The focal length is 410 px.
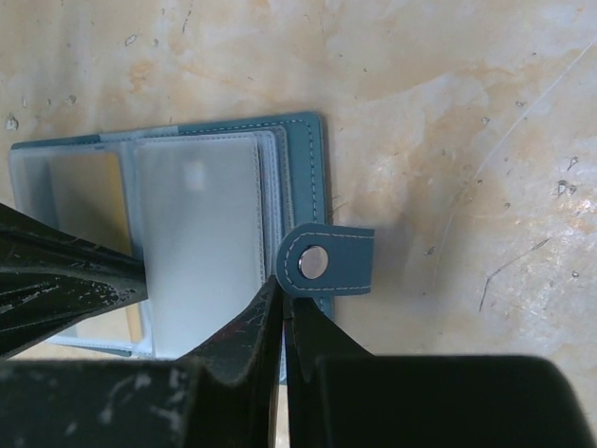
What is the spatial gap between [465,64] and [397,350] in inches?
3.83

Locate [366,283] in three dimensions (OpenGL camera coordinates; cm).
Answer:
(2.1, -1.8, -12.8)

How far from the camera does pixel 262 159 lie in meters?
0.145

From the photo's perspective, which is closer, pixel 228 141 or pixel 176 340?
pixel 228 141

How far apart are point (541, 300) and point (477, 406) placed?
4.44 inches

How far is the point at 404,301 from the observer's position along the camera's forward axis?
0.468 feet

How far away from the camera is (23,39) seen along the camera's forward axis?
18.8cm

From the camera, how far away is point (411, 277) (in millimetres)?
140

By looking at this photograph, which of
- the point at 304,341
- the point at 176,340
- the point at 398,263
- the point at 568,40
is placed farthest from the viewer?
the point at 176,340

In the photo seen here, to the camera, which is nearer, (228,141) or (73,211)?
(228,141)

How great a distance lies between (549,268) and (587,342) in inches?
0.99

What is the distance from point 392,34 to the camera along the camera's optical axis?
0.130 m

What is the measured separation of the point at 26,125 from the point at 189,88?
0.098 meters

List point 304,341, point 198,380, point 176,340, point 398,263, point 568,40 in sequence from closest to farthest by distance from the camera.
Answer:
point 198,380 → point 304,341 → point 568,40 → point 398,263 → point 176,340

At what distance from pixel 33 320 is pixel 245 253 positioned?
0.278 ft

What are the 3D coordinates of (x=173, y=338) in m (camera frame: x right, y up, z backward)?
(-0.053, -0.048, -0.170)

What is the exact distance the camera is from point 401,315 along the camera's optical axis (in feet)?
0.472

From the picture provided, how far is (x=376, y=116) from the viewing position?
13.6 cm

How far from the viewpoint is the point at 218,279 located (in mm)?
159

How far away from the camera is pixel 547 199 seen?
12.1 cm

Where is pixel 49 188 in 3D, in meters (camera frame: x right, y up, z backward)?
(-0.117, 0.017, -0.191)

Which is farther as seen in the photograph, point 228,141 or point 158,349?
point 158,349

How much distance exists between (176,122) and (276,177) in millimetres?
53
